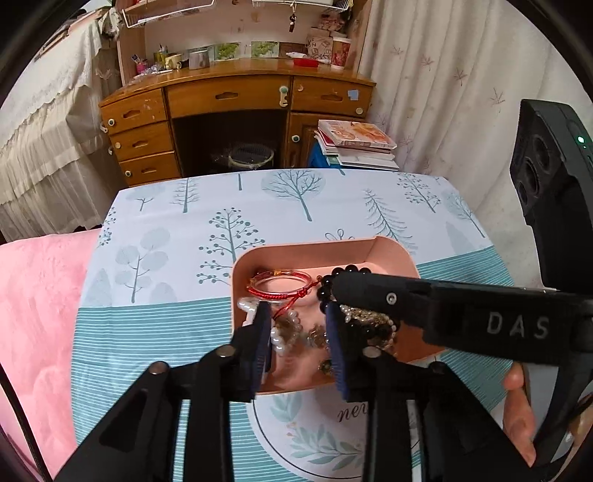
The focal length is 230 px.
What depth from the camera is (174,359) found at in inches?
7.10

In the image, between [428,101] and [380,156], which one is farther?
[380,156]

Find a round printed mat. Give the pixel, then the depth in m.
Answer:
(319, 441), 0.149 m

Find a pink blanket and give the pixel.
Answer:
(37, 304)

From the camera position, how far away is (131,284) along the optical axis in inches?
8.58

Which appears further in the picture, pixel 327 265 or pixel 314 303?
pixel 327 265

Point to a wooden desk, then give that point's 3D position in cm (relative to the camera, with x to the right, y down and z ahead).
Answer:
(230,96), at (-25.0, -60.0, 71.0)

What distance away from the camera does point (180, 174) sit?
966 millimetres

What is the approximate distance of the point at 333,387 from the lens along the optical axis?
18.1 cm

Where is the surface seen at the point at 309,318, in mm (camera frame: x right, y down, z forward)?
(15, 66, 219)

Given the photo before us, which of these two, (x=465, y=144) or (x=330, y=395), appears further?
(x=465, y=144)

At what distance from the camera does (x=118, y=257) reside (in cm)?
23.5

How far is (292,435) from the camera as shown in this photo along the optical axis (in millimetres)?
152

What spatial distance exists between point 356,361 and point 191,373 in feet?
0.205

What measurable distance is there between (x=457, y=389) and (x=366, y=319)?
0.490ft

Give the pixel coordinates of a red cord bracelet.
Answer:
(278, 286)

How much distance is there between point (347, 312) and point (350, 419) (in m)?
0.105

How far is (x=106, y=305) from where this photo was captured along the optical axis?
197 mm

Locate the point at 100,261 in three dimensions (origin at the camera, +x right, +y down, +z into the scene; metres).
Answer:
(-0.267, 0.013, 0.227)

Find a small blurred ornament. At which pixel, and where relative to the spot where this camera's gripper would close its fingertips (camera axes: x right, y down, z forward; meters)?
(315, 338), offset (0.020, 0.046, 0.070)

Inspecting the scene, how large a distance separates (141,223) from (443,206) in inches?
19.77

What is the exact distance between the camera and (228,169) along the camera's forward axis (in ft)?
3.623

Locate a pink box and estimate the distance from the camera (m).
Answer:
(308, 247), 0.220 m
